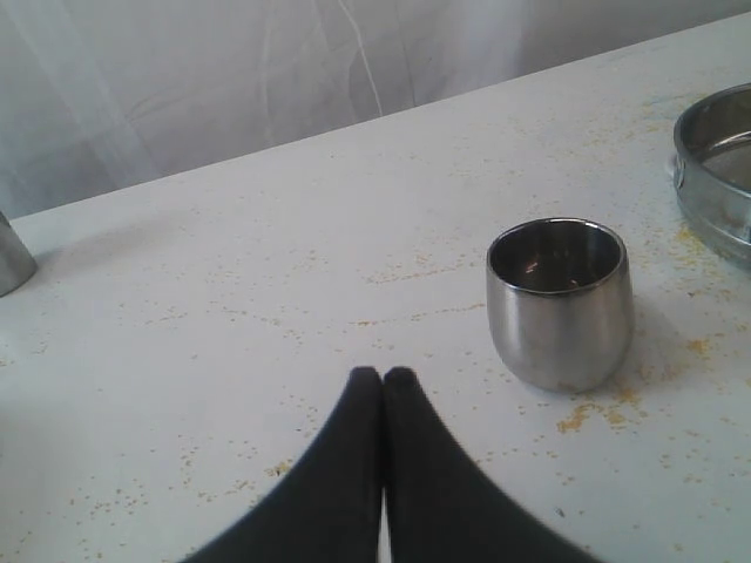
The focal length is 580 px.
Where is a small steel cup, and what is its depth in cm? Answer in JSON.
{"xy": [559, 280], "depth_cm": 32.6}
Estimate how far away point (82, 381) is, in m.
0.419
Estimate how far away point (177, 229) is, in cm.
58.9
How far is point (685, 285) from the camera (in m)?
0.359
